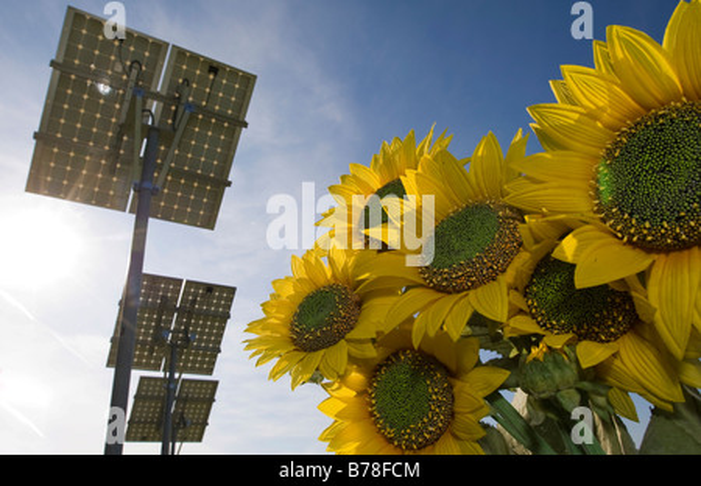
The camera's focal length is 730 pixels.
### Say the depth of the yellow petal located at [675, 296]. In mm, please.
657 millimeters

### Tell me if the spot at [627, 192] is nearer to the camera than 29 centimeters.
no

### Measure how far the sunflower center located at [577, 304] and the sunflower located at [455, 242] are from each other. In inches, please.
5.1 inches

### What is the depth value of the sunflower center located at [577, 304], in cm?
69.9 centimeters

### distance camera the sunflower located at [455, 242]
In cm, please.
72.9 centimeters

